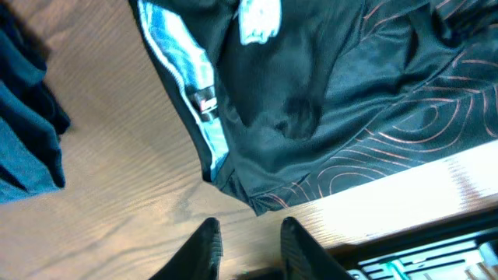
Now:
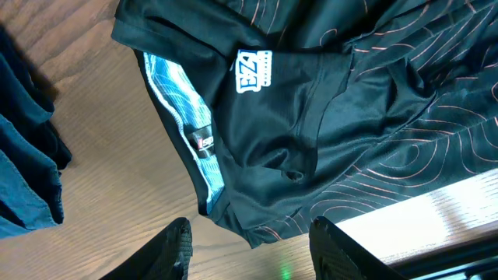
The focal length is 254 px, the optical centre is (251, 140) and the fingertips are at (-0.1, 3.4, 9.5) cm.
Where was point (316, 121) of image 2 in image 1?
[324, 76]
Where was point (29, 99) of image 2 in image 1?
[19, 56]
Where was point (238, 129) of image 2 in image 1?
[243, 88]
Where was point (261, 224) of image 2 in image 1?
[267, 191]
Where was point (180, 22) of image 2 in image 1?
out of view
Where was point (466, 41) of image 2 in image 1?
out of view
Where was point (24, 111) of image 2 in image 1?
[15, 70]
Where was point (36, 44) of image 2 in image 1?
out of view
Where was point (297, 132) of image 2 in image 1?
[305, 91]
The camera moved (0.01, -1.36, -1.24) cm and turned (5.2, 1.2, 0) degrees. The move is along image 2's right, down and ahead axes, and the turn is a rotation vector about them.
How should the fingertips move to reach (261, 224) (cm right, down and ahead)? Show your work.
In image 1: (267, 191)
Lens distortion: small
Without the rotation = (267, 191) rotated by (-5.2, -1.2, 0) degrees = (262, 215)
Shift in y = 215 - 224 = -9 px, too small to triangulate
Depth by eye ≈ 27.8 cm
Right of the camera = (x - centre x) · depth / focal length = (261 - 251) · 27.8 / 254 = 1.1 cm
Down from the camera = (y - centre y) · depth / focal length = (224 - 140) · 27.8 / 254 = 9.2 cm
From the fingertips = (right, down, depth) - fingertips = (1.1, 9.2, 27.8) - (-0.1, 3.4, 9.5) = (1.2, 5.8, 18.3) cm
Between the fingers? no
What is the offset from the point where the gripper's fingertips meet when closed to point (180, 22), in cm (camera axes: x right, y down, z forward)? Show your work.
In image 1: out of view, so can't triangulate
Depth by eye ≈ 18.1 cm
Right of the camera = (x - centre x) · depth / focal length = (180 - 251) · 18.1 / 254 = -5.1 cm
Down from the camera = (y - centre y) · depth / focal length = (22 - 140) · 18.1 / 254 = -8.4 cm
From the fingertips = (right, down, depth) - fingertips = (-5.1, -8.4, 18.1) - (-0.1, 3.4, 9.5) = (-5.0, -11.8, 8.6) cm
Between the fingers? no
